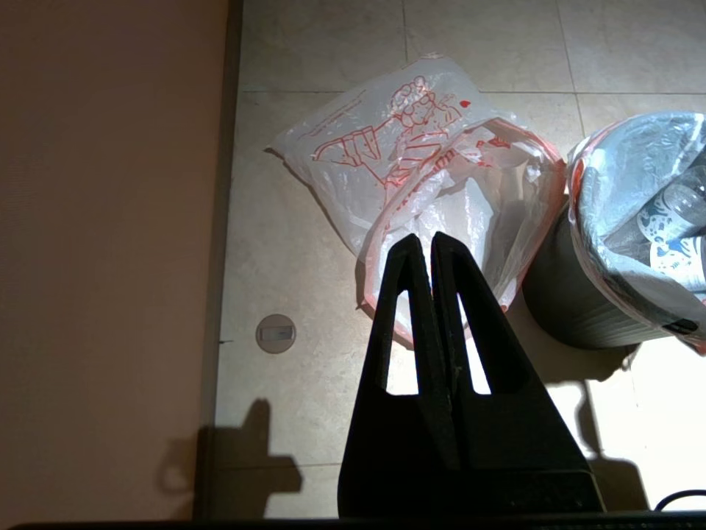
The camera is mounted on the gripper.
The estimated depth of the new bag located at 412,162 from the camera is 784 millimeters.
The z-distance from the camera to the black bin located at 575,309 is 614 millimeters.
Point 276,257 lies at roughly 806 millimeters from the camera.
